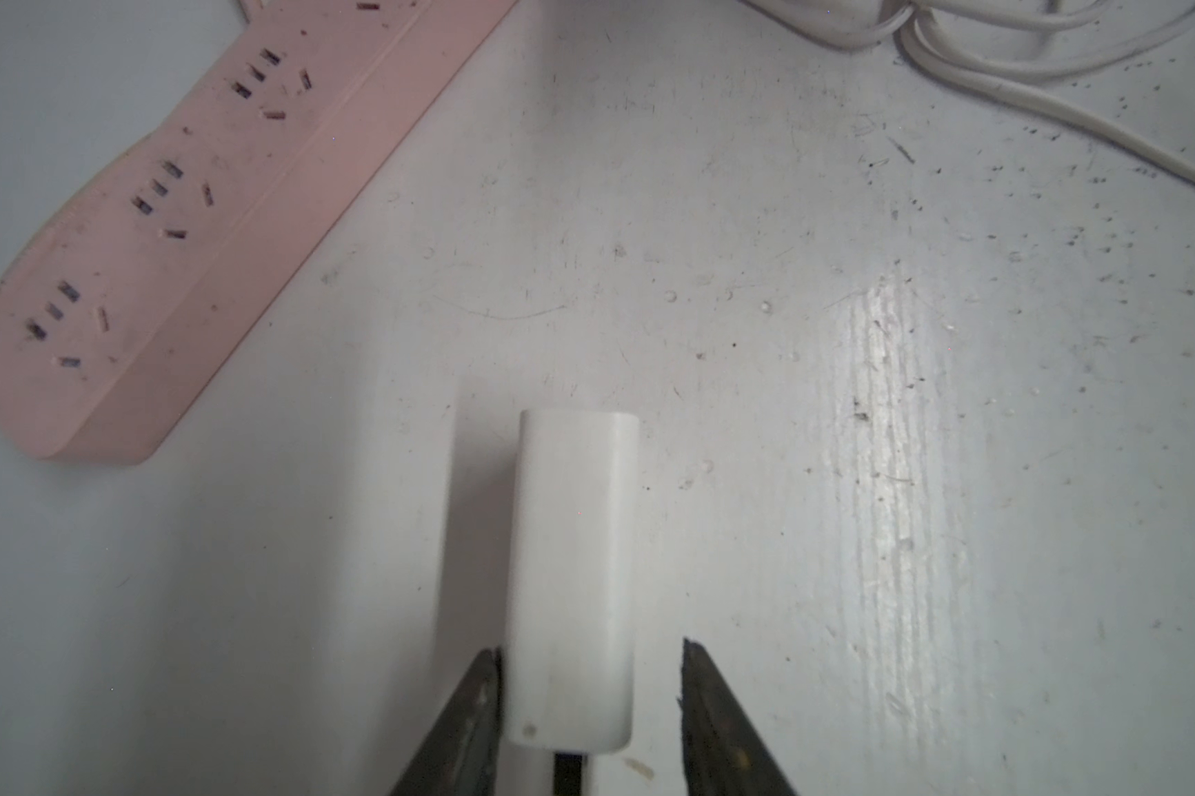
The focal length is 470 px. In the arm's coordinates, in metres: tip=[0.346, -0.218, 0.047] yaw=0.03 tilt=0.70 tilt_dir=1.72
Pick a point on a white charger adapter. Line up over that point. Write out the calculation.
White charger adapter: pixel (574, 559)
Going straight down, the gripper lands at: (584, 667)
Error right in the picture ≈ -0.001 m
Error up in the picture ≈ 0.020 m
Picture right, in the arm's axes = (cos(yaw), sin(yaw)) = (cos(0.03), sin(0.03)) = (1.000, 0.030)
Picture up, in the arm's axes = (-sin(yaw), cos(yaw)) = (-0.030, 1.000)
Move = error right × picture right + error up × picture up = -0.001 × (1.000, 0.030) + 0.020 × (-0.030, 1.000) = (-0.002, 0.020) m
New position = tip + move = (0.346, -0.218) + (-0.002, 0.020) = (0.344, -0.198) m
Distance to move = √((-0.002)² + 0.020²) = 0.02010 m
Already lined up (within 0.02 m)? 0.02010 ≥ 0.02, so no
